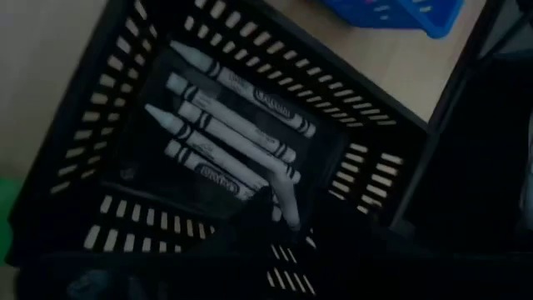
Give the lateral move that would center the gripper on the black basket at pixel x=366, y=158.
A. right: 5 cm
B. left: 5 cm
A

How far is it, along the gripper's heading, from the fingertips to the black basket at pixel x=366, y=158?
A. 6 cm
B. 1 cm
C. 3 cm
A

